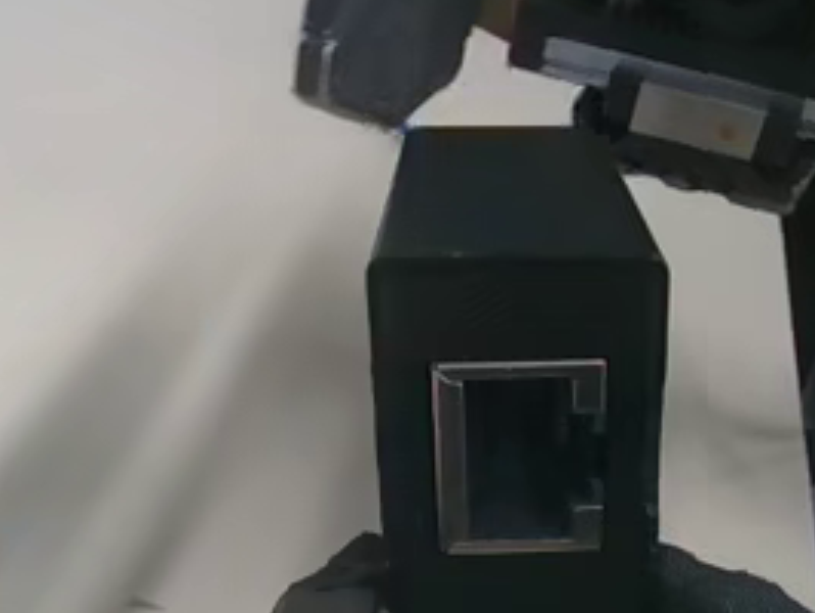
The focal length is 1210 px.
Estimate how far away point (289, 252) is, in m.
0.364
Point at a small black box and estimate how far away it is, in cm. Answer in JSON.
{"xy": [519, 271], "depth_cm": 8.1}
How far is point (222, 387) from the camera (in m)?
0.299
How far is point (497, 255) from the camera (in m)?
0.081
